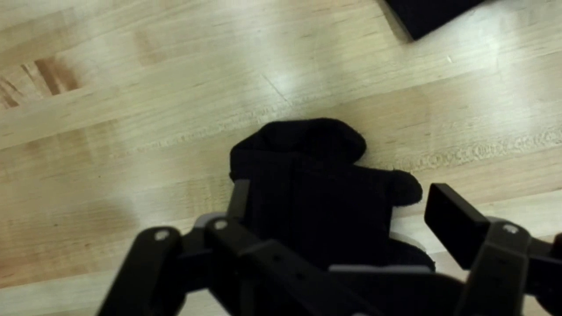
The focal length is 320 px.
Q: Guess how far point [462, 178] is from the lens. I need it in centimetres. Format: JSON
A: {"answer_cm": 19.9}
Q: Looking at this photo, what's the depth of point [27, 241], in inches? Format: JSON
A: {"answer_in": 9.9}
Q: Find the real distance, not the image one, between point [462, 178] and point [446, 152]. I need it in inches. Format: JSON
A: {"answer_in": 0.8}
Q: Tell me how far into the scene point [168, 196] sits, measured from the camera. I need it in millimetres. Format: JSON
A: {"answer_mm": 229}
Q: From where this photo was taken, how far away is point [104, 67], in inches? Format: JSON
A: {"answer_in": 8.7}
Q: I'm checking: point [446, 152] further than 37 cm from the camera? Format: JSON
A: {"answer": false}
